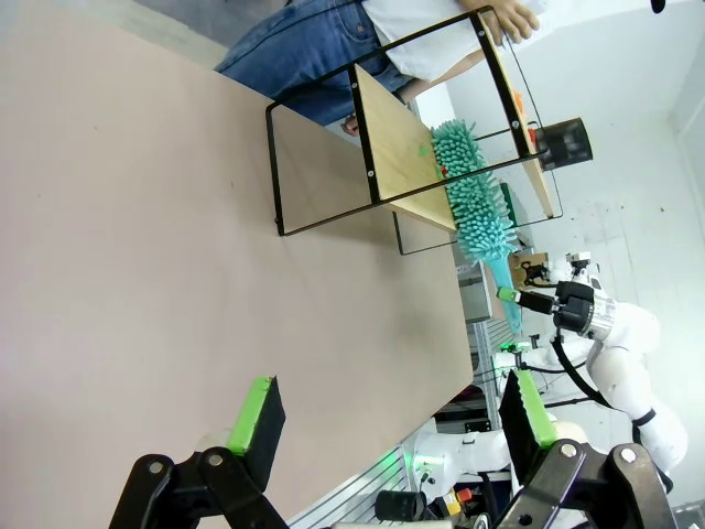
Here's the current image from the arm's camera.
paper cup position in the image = paper cup not found
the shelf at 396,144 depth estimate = 53.7 centimeters
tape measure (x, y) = tape measure not found
